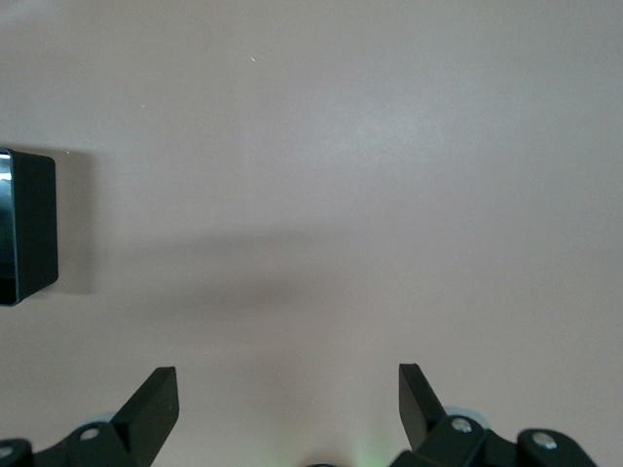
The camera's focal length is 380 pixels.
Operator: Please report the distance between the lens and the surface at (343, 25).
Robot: That's 58.6 centimetres.
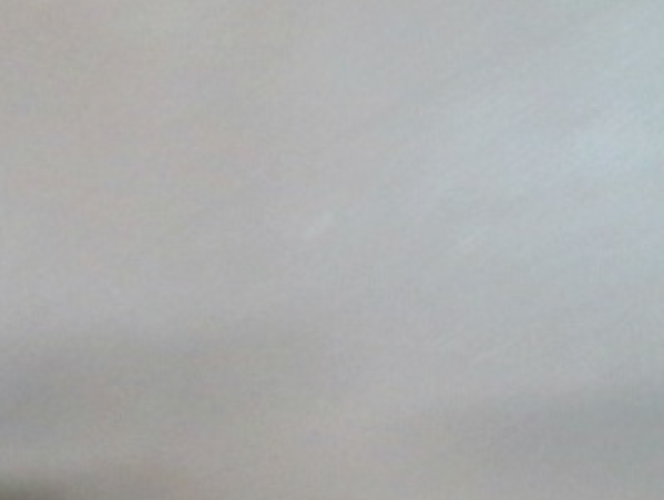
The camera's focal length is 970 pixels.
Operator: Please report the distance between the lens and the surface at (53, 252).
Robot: That's 30.9 centimetres.
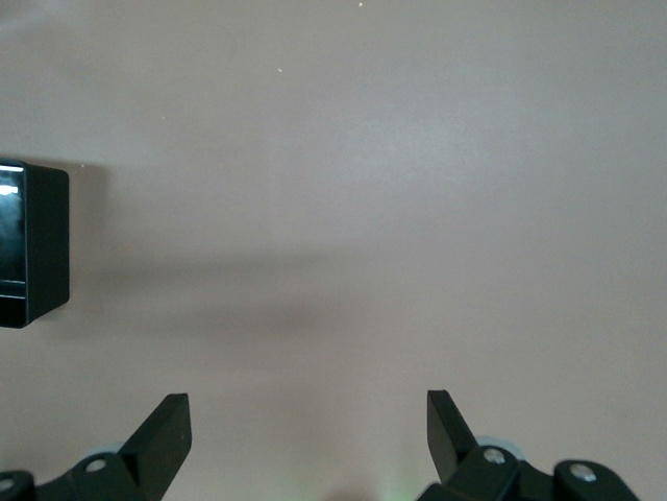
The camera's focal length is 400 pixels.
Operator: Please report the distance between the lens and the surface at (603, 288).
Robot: That's 63.6 centimetres.
